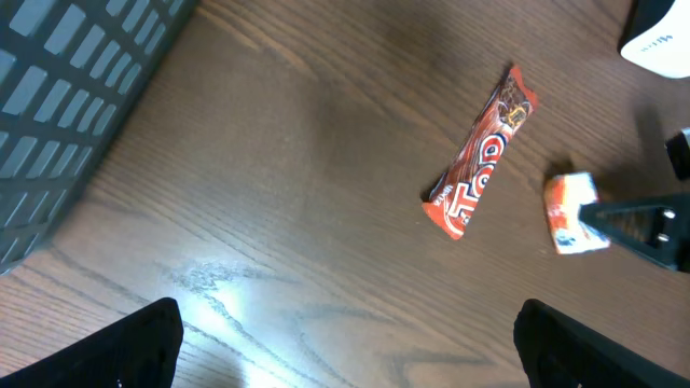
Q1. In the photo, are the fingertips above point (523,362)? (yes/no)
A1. yes

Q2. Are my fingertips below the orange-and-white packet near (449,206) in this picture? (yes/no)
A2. yes

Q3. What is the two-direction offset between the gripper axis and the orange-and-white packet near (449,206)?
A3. right: 3.8in and down: 3.3in

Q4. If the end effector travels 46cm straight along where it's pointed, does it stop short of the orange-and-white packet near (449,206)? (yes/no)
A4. no

